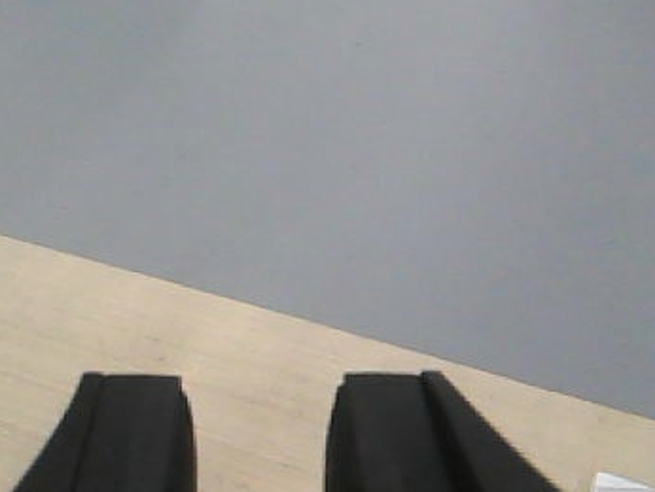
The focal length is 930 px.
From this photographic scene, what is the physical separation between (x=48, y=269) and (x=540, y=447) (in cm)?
79.4

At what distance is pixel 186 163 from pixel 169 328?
42.1 cm

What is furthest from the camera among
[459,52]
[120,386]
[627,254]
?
[459,52]

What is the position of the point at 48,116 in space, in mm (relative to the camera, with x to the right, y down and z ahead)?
(-559, -259, 1821)

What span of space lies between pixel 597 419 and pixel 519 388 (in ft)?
0.358

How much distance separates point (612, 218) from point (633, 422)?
0.450 m

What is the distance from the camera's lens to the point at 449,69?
2.001m

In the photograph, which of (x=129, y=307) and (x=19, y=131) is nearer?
(x=129, y=307)

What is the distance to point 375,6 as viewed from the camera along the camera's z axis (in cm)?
218.0

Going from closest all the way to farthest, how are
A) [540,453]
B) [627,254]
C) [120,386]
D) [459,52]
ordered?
[120,386] → [540,453] → [627,254] → [459,52]

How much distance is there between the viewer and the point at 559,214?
1.681 m

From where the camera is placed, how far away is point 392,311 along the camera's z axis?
1.495 m

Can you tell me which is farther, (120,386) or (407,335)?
(407,335)

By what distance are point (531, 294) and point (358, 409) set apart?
1.463 m

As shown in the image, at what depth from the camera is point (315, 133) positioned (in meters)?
1.818

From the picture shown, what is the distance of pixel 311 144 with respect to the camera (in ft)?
5.866

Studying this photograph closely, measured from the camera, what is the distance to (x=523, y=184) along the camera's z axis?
1.736 metres

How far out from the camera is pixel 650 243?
64.45 inches

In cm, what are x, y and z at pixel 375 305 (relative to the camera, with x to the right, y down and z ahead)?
(7.4, 9.4, 150.2)

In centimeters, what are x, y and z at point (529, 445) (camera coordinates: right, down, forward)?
(27.0, 26.9, 131.4)

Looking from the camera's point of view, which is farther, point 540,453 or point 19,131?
point 19,131

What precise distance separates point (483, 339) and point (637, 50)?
3.125 feet

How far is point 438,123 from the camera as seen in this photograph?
6.088 ft
